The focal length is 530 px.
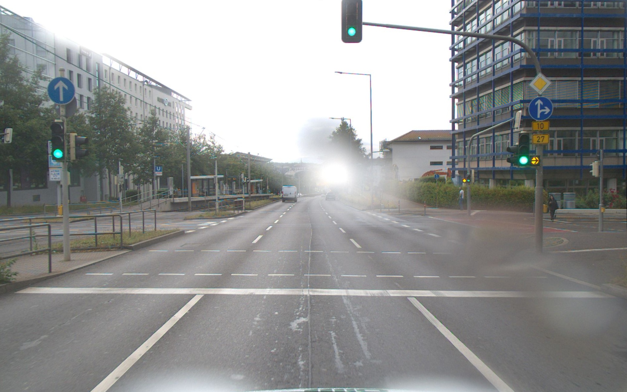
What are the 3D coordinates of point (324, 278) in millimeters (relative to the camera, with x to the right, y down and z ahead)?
(102, 1501, 9663)

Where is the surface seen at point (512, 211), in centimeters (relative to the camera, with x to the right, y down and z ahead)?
(1354, 124, 3687)

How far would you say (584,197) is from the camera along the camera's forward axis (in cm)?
4166

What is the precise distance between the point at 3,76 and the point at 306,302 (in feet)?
175

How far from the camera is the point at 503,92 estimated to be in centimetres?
4597

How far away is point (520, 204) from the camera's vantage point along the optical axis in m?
37.9

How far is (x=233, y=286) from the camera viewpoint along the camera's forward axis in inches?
347

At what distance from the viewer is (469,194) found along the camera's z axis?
1658 inches

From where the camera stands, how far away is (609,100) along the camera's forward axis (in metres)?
42.2

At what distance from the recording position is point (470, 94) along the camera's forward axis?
54367 mm

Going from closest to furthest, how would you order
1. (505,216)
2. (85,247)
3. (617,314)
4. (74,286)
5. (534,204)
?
1. (617,314)
2. (74,286)
3. (85,247)
4. (505,216)
5. (534,204)

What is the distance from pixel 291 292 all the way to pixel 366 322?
197cm

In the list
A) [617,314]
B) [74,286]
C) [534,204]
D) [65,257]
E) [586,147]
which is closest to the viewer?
[617,314]

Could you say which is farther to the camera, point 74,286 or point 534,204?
point 534,204

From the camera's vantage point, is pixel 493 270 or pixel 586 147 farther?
pixel 586 147

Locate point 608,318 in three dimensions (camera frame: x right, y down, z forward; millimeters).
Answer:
(3645, 1499, 6625)

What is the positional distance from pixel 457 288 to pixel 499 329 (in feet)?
8.87

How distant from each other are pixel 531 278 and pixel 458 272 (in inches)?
53.7

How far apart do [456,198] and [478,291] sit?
36.8 meters

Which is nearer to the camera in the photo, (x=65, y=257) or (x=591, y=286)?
(x=591, y=286)

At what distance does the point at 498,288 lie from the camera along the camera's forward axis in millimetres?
8751

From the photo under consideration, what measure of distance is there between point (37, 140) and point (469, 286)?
49869mm

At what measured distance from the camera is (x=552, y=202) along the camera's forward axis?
3270 cm
